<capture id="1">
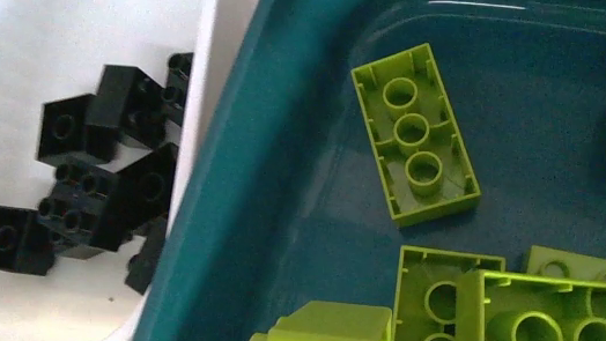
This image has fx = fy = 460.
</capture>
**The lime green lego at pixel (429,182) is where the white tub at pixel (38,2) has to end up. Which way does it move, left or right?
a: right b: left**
a: right

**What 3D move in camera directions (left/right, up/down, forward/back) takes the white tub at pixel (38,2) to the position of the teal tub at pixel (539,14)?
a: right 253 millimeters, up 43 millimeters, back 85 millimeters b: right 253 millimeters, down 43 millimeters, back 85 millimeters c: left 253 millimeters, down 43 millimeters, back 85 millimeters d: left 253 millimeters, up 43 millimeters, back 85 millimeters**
b: right 253 millimeters, down 43 millimeters, back 85 millimeters

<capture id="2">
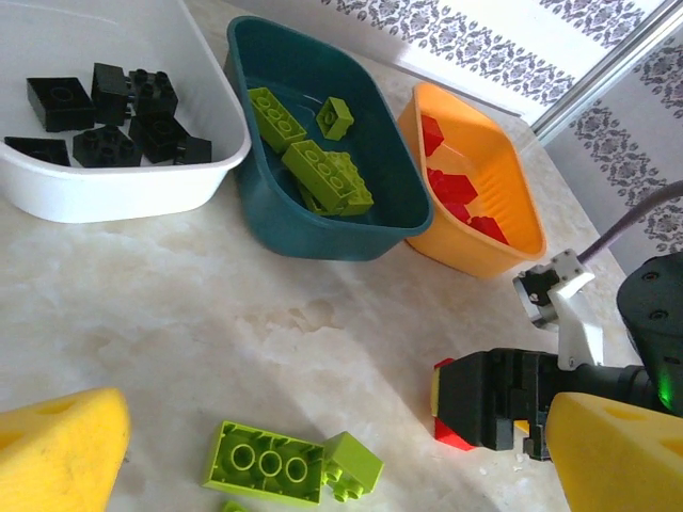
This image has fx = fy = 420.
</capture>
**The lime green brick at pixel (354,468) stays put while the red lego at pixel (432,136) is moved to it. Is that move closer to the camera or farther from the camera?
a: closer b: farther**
a: closer

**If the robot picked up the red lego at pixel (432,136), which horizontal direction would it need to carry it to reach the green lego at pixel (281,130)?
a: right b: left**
b: left

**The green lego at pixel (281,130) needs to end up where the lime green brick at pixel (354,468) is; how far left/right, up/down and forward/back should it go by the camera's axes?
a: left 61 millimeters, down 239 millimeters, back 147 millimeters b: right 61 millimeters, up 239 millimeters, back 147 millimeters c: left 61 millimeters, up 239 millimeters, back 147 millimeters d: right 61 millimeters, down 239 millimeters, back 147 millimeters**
d: right 61 millimeters, down 239 millimeters, back 147 millimeters

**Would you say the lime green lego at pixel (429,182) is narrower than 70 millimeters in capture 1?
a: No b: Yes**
b: Yes

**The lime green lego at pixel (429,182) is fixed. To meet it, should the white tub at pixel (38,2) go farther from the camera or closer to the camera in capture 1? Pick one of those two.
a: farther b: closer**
b: closer

